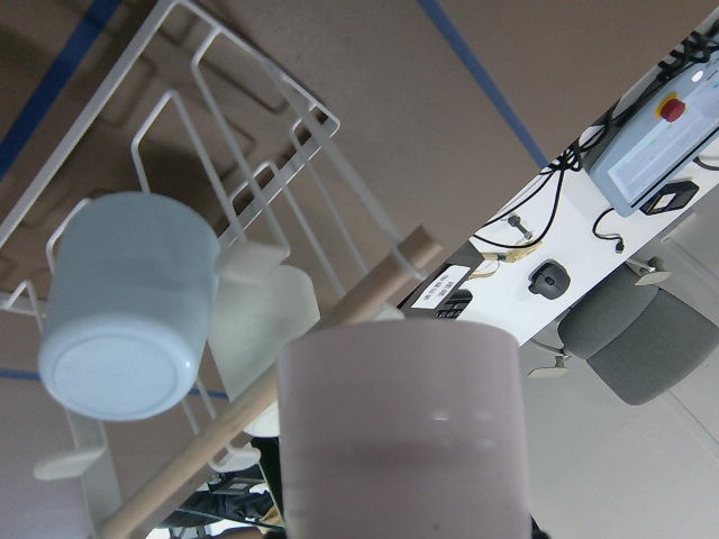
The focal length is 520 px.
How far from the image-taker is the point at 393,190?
444mm

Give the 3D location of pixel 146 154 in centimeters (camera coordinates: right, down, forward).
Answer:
(-13.0, -6.9, 31.4)

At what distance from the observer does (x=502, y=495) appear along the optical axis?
0.121 meters

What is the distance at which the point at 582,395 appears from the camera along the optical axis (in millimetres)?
2282

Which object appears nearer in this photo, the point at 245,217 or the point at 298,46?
the point at 298,46

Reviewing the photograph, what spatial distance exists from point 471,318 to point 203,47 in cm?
77.8

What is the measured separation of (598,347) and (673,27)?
1.765 m

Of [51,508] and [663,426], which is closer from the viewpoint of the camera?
[51,508]

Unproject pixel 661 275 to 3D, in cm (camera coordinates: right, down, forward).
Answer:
(99.8, 2.6, 172.5)

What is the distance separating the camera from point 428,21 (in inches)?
13.42

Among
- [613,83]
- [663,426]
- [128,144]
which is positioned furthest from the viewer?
[663,426]

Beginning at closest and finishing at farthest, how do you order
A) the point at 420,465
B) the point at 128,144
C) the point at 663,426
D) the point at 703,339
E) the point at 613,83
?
the point at 420,465 → the point at 128,144 → the point at 613,83 → the point at 703,339 → the point at 663,426

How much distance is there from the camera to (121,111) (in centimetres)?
28.8

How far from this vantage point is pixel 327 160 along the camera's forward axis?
0.387m

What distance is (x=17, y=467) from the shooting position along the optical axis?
480 millimetres

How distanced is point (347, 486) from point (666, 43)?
1.703ft

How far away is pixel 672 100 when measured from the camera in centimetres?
67.1

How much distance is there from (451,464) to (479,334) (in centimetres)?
3.1

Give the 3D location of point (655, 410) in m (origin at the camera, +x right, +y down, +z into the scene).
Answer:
(1.195, 0.579, 2.103)

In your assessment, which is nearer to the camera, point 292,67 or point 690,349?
point 292,67

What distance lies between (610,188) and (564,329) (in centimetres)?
141.6

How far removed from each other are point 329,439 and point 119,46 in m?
0.241

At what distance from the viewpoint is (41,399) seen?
0.429 m
